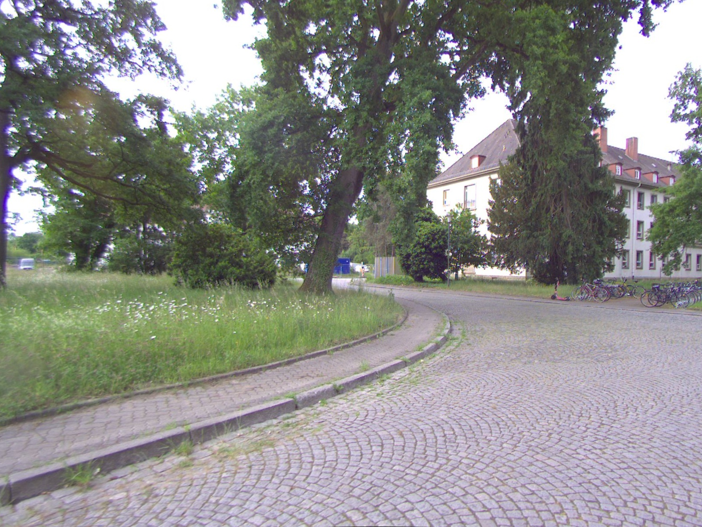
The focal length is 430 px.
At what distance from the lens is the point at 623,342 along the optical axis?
340 inches

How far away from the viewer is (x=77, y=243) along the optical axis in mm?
42565

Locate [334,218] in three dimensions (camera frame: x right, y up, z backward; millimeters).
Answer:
(-646, 1802, -18022)

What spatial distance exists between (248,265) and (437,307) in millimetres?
11038

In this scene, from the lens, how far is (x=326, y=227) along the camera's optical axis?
18.1 metres

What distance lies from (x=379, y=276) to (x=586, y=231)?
1926cm

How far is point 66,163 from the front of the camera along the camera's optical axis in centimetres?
2354

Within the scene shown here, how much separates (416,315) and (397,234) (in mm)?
2552

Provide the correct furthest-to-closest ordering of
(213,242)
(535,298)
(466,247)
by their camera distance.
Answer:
(466,247) > (213,242) > (535,298)

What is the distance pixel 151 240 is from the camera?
1599 inches

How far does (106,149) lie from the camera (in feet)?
62.1

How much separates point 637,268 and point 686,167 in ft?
71.3

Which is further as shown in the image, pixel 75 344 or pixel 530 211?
pixel 530 211

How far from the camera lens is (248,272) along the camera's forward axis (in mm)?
23245

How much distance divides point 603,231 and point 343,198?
20.1 meters

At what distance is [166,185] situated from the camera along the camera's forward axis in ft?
70.3

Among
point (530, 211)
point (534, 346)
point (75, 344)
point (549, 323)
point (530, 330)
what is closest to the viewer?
point (75, 344)

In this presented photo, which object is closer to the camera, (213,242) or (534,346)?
(534,346)

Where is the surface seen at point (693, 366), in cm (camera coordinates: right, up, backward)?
(542, -157, -645)

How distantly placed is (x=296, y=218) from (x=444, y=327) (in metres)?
11.5

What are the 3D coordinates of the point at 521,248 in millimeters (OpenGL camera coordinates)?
(11804, 1003, -29165)

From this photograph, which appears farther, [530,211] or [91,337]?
[530,211]

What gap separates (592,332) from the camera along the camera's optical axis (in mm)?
9934
